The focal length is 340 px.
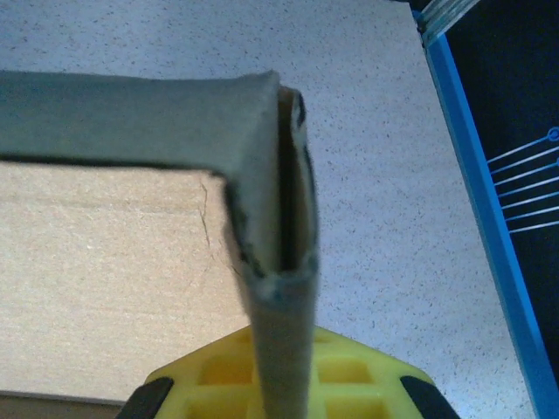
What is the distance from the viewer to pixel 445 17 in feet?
1.756

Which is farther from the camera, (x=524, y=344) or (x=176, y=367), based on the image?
(x=524, y=344)

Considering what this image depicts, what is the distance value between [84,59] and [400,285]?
1.379ft

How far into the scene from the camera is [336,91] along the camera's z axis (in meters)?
0.443

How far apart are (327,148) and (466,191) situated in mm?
223

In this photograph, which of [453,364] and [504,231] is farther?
[504,231]

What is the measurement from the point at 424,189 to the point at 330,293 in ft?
0.651

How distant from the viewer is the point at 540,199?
0.456 meters

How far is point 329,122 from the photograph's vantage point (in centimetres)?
42.7

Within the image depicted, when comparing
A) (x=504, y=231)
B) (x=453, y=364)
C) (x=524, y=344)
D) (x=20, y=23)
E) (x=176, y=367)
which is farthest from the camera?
(x=504, y=231)

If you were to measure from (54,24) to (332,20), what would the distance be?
335mm

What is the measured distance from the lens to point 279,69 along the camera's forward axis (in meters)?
0.420

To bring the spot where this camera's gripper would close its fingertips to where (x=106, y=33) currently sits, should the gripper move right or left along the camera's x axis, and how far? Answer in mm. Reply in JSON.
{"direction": "left", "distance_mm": 184}

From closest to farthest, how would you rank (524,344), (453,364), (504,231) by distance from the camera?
(453,364) → (524,344) → (504,231)

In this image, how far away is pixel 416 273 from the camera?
0.416 m

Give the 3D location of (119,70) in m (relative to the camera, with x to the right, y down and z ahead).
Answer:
(-0.167, -0.148, 0.350)

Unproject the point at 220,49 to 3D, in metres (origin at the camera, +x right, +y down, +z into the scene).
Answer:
(-0.070, -0.192, 0.398)

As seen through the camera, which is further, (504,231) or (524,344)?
(504,231)

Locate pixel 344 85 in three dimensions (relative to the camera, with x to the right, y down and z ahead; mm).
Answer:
(84, -168, 449)

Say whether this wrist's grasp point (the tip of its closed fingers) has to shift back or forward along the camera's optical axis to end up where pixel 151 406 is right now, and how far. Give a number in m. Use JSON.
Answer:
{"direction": "back", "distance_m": 0.038}

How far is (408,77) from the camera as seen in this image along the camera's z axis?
0.496 metres

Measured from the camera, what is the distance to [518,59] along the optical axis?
462 millimetres

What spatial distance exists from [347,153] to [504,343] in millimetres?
320

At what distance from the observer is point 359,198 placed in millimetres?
414

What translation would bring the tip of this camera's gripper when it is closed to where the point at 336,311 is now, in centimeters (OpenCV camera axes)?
(5.9, 7.1, 27.5)

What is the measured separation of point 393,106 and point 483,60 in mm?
173

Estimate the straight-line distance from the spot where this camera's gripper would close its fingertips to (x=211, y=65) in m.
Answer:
0.367
